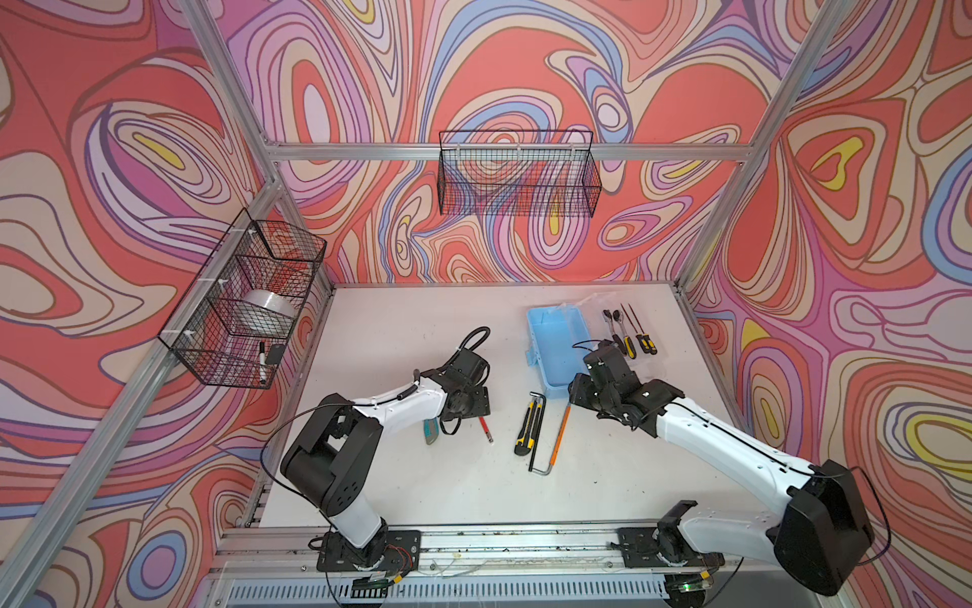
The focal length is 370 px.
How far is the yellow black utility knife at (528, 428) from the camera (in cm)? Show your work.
Endpoints: (521, 455), (536, 402)
True span ≈ 13.8 cm
Span in pixels = √((536 − 521)² + (455 − 402)²) = 55 px
Distance from the camera = focal length × true span ÷ span in pixels = 370 × 13.8 ÷ 55 = 92.8 cm
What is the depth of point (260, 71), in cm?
79.5
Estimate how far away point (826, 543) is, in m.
0.401
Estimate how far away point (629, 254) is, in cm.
120.8
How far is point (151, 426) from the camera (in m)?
0.612
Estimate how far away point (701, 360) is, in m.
1.061
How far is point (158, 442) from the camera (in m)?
0.623
